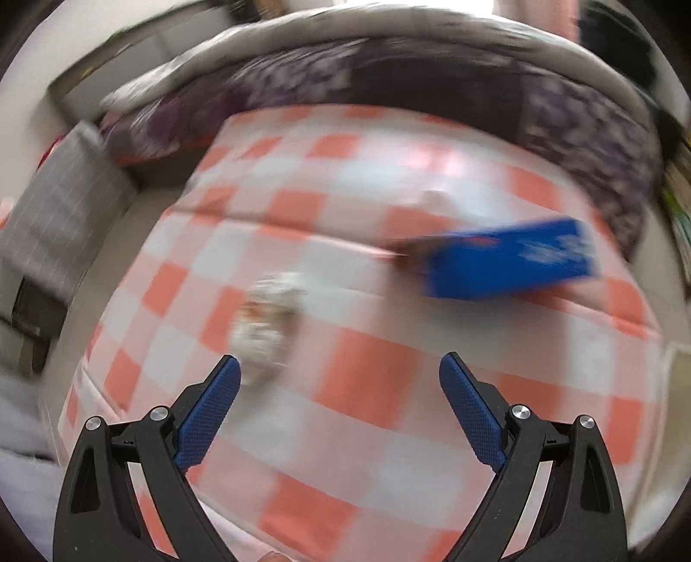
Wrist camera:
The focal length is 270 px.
How far away does the blue carton seen at <509, 259> sit from the point where this was shot?
(A) 0.369 m
(B) 0.221 m
(C) 0.132 m
=> (C)
how far away is the orange-and-white checked cloth seen at <367, 362> from the camera in this shot
(A) 0.266 m
(B) 0.169 m
(C) 0.418 m
(D) 0.658 m
=> (B)
Check if the spot at <321, 100> is closer to camera than the crumpled whitish wrapper seen at <267, 320>.
(A) Yes
(B) No
=> (B)
Is it the spot at <336, 105> or the spot at <391, 214> that's closer to the camera?
(A) the spot at <391, 214>
(B) the spot at <336, 105>
=> (A)
The spot at <256, 209> — depth?
(A) 0.252 m
(B) 0.112 m
(C) 0.168 m
=> (A)
